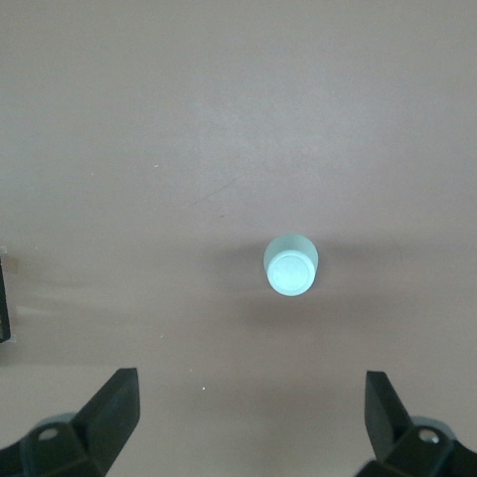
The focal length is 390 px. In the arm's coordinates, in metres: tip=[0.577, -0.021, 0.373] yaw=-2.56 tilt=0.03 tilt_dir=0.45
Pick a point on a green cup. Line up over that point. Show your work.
Green cup: at (292, 265)
Going straight down, the gripper lands at: (276, 263)
Gap right in the image ≈ 0.019 m
Gap up in the image ≈ -0.003 m
Image right, in the arm's axes = (cos(yaw), sin(yaw)) = (cos(-2.56), sin(-2.56)) = (-0.836, -0.549)
Image up, in the arm's axes = (-sin(yaw), cos(yaw)) = (0.549, -0.836)
Move = gap right × image right + gap up × image up = 0.019 × (-0.836, -0.549) + (-0.003) × (0.549, -0.836) = (-0.018, -0.008) m
Goal = tip + move = (0.577, -0.021) + (-0.018, -0.008) = (0.559, -0.029) m
Distance to move = √((-0.018)² + (-0.008)²) = 0.01970 m
Lined up before the move (within 0.02 m)? 0.01970 < 0.02, so yes
